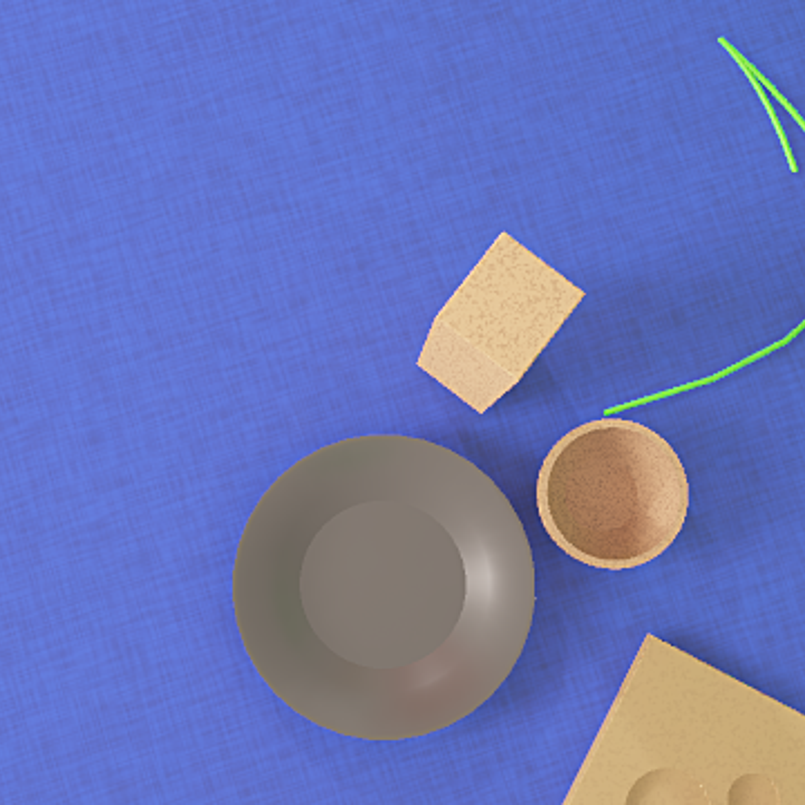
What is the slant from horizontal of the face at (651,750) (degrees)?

0 deg

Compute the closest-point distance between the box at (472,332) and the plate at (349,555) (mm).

29 millimetres

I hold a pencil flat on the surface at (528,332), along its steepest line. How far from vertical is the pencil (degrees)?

90 deg

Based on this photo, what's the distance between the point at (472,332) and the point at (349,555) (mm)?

196 millimetres

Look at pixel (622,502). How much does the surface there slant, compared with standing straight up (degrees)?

89 deg

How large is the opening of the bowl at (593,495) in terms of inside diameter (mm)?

72 millimetres

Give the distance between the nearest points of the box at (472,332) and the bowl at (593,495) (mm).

42 millimetres

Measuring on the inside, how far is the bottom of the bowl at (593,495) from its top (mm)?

33 millimetres

